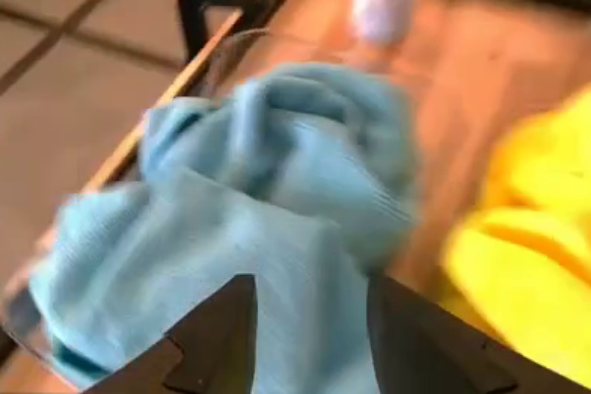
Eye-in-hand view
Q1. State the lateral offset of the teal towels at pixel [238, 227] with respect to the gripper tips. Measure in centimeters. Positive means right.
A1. -2.6

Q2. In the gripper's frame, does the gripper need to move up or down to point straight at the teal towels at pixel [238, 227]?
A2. down

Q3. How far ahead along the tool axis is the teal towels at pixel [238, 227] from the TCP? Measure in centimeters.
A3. 10.5

